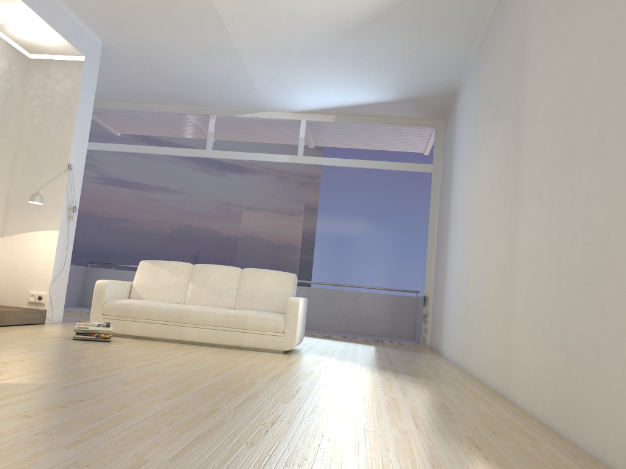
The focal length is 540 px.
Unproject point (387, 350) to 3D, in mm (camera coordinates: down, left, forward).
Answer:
(1506, -974, 7048)

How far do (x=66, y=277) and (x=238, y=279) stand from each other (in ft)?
7.17

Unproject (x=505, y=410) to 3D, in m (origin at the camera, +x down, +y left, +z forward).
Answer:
(1.08, -1.18, 3.32)

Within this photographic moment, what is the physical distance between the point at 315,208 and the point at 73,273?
14.9 ft

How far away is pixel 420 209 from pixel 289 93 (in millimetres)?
2721

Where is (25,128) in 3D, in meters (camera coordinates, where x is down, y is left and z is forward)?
(-1.28, 3.47, 6.55)

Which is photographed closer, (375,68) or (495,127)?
(495,127)

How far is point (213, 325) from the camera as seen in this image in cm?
547

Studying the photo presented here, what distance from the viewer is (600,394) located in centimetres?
234

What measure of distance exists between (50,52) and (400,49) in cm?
423

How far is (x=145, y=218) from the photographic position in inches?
524

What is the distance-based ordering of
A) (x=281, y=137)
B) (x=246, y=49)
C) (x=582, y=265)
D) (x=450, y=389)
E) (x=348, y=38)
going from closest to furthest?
1. (x=582, y=265)
2. (x=450, y=389)
3. (x=348, y=38)
4. (x=246, y=49)
5. (x=281, y=137)

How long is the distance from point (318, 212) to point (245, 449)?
6858mm

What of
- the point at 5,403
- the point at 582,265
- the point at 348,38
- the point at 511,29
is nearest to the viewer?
the point at 5,403

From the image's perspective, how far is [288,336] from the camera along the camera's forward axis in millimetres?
5376

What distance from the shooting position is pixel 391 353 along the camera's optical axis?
664cm

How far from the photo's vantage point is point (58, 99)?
656cm

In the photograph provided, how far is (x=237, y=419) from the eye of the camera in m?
2.44

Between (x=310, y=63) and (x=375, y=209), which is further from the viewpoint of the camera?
(x=375, y=209)

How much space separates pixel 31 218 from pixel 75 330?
2158 mm

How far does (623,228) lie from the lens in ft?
7.37

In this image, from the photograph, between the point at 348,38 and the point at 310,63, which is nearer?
the point at 348,38

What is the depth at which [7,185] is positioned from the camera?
6.45 meters
